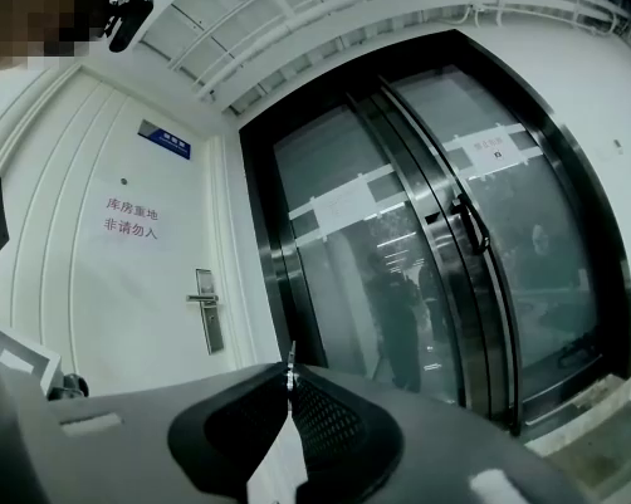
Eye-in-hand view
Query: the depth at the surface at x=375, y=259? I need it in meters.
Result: Its depth is about 0.898m.
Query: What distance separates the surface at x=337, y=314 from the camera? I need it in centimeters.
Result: 92.2cm, roughly.
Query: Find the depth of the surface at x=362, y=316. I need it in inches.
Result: I'd estimate 34.4in.
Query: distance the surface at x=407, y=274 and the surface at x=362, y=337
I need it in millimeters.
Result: Around 366mm.
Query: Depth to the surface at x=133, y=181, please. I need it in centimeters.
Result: The depth is 50.7cm.
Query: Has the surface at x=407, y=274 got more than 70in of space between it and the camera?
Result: Nope.
